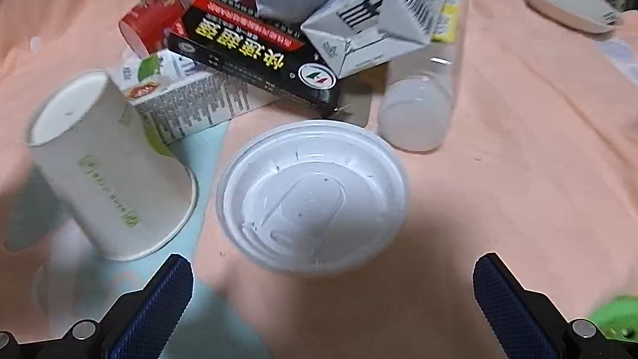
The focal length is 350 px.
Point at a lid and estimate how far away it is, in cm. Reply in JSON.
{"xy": [310, 196], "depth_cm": 17.6}
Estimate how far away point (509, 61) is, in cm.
25.9
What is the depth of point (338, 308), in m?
0.144
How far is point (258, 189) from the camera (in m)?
0.180
